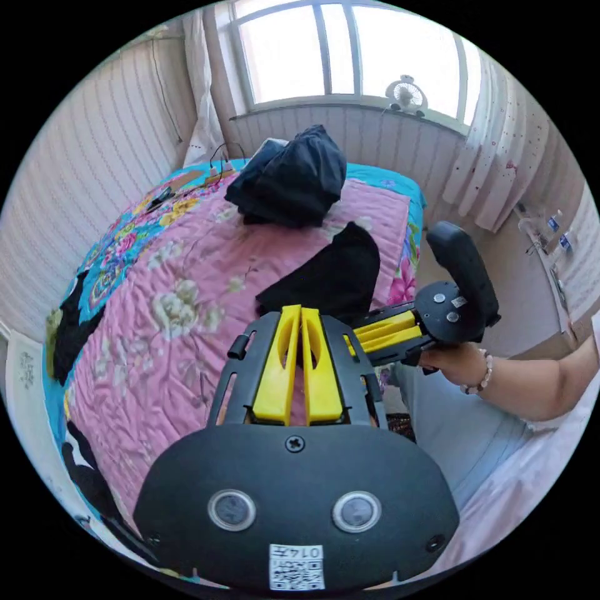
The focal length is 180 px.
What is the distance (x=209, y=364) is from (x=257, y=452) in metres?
0.470

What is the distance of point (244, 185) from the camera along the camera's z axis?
0.556 m

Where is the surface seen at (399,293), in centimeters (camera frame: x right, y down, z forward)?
(31.2, -4.1, 52.1)

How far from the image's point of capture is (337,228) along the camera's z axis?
640mm

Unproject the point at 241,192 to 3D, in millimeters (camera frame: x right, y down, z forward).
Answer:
(-235, -433, 569)

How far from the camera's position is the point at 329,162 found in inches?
22.41

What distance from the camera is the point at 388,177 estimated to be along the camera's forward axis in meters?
0.855

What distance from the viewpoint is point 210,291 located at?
1.790 ft

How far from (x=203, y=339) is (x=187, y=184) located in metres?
1.571

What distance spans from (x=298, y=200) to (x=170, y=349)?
0.651m

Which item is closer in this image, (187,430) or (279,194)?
(187,430)

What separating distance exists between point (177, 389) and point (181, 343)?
0.471 ft

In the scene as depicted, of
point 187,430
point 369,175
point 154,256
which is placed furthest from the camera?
point 369,175

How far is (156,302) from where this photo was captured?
0.544 meters

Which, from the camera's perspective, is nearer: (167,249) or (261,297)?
(261,297)

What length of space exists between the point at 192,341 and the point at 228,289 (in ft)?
0.661

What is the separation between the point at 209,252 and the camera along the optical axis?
2.099 ft

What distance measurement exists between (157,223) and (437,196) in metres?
2.587

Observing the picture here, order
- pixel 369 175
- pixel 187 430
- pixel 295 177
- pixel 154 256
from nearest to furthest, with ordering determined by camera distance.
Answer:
pixel 187 430 < pixel 295 177 < pixel 154 256 < pixel 369 175

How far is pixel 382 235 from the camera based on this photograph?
606 millimetres

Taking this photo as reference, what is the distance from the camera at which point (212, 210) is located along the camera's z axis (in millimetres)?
810

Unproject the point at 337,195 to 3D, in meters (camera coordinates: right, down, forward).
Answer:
(0.127, -0.401, 0.562)

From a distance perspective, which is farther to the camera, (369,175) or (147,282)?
(369,175)
